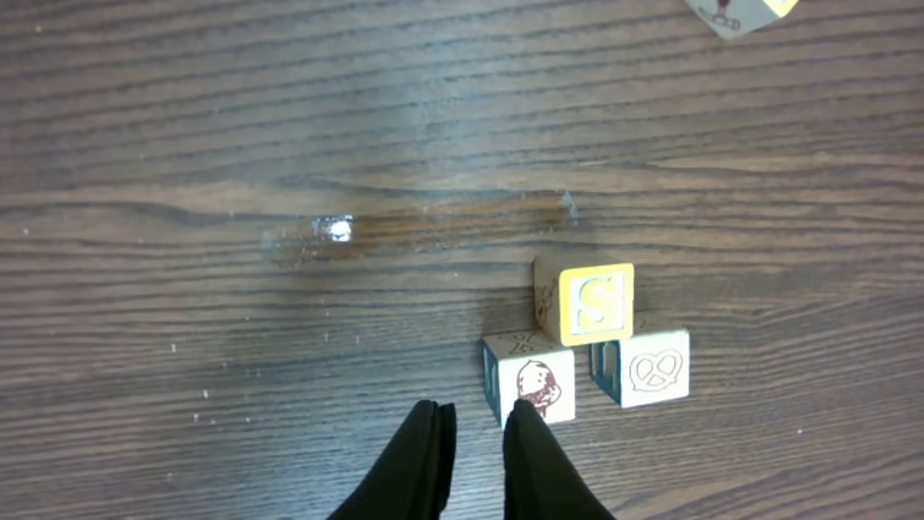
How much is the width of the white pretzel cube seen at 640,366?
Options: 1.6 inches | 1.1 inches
1.6 inches

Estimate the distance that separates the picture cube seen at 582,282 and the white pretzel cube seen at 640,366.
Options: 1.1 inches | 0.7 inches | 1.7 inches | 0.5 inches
1.7 inches

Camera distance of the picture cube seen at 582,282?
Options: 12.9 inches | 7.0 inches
7.0 inches

